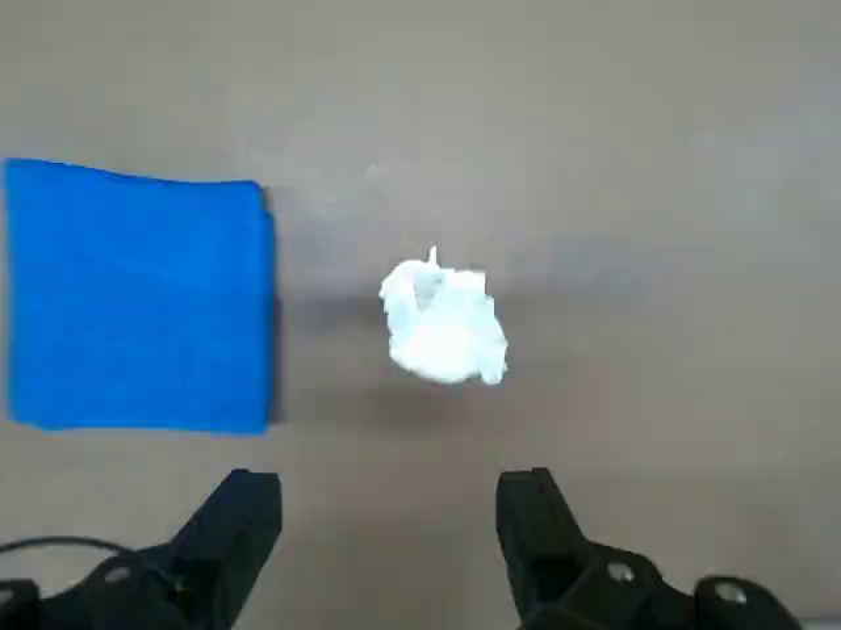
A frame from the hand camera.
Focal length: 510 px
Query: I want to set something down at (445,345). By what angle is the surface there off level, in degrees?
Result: 8
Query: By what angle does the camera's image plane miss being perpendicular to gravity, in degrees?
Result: 9
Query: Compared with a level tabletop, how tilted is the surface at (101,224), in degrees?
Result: 3
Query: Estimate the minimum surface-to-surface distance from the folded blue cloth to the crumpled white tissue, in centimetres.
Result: 8
